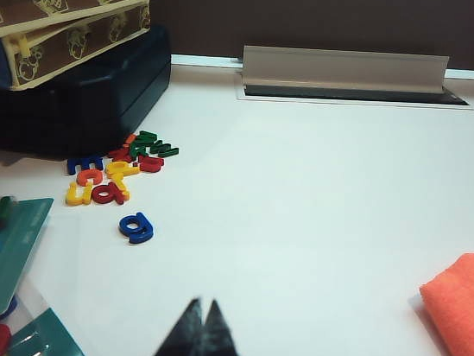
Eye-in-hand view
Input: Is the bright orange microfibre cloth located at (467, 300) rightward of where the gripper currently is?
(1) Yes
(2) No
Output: (1)
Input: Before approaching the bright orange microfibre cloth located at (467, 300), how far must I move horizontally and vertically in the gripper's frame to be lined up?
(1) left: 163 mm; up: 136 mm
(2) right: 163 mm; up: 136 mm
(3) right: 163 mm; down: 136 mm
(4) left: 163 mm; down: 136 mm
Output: (3)
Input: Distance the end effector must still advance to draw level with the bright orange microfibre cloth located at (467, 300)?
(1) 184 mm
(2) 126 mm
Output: (2)
